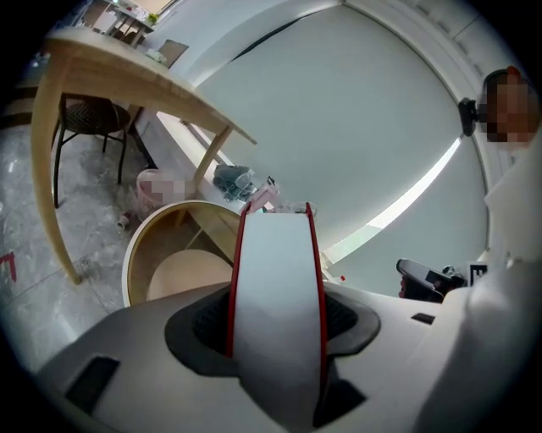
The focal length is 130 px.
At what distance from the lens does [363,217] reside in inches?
31.19

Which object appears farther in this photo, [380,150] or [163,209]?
[380,150]

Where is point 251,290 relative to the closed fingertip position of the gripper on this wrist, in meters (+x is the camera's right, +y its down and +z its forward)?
(-0.024, 0.000, -0.025)

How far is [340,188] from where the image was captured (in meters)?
0.772

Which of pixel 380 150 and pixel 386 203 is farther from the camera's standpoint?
pixel 386 203

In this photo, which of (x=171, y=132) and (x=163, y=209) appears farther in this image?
(x=171, y=132)

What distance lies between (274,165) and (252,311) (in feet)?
2.792

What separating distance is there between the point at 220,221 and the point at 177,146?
0.629m

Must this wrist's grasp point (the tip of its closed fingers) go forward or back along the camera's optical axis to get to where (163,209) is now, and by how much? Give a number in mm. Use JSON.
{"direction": "forward", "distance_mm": 195}

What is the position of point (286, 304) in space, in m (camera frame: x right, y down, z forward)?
(0.010, 0.062, 0.080)

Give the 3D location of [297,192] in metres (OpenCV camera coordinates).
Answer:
(0.169, -0.171, 0.844)

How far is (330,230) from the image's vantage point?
2.882 feet

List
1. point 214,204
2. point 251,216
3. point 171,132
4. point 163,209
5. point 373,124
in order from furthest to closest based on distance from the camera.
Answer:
1. point 171,132
2. point 373,124
3. point 214,204
4. point 163,209
5. point 251,216

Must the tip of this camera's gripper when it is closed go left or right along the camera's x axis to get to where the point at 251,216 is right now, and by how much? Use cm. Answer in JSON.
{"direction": "left", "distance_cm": 2.7}

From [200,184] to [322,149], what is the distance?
2.577ft

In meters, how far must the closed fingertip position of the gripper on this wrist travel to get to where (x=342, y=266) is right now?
0.977

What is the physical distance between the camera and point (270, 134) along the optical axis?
29.89 inches

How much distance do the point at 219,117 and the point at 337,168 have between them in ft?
2.388

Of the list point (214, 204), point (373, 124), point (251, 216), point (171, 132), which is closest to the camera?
point (251, 216)

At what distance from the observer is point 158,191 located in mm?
506

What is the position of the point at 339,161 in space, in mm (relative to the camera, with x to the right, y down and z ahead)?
(424, -361, 722)

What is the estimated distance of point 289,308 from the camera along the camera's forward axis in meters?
0.079

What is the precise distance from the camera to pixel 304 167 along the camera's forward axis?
784 mm

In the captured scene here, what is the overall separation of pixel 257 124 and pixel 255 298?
966 millimetres

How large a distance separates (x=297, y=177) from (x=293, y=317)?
825 mm

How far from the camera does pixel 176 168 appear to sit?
0.716 metres

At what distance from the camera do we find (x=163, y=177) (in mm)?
522
